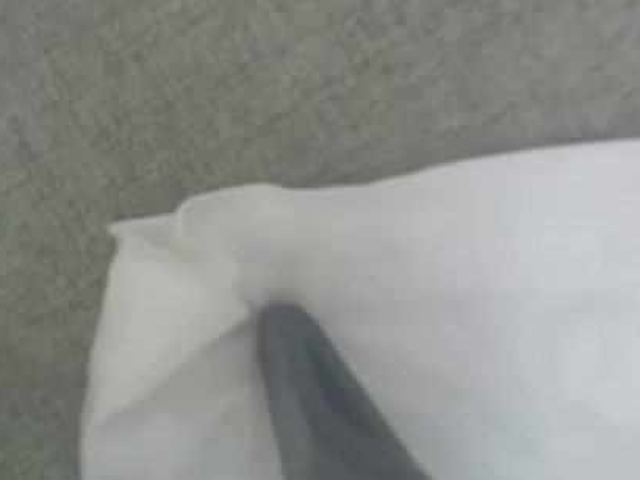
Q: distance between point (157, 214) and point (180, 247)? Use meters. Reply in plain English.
Measured in 3D, the distance from point (157, 214) to point (180, 247) is 0.005 metres.

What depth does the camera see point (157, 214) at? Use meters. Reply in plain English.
Measured from the camera, point (157, 214) is 0.095 metres away.

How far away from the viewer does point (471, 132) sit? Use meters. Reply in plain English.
Judging by eye, point (471, 132) is 0.103 metres from the camera.

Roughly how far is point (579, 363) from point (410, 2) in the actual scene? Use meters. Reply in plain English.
The segment joining point (579, 363) and point (410, 2) has a length of 0.050 metres.

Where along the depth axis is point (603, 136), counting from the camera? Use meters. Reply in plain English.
The distance between the lens and point (603, 136) is 0.107 metres.

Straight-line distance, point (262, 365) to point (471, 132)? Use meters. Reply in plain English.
The distance separating point (262, 365) and point (471, 132) is roughly 0.039 metres.

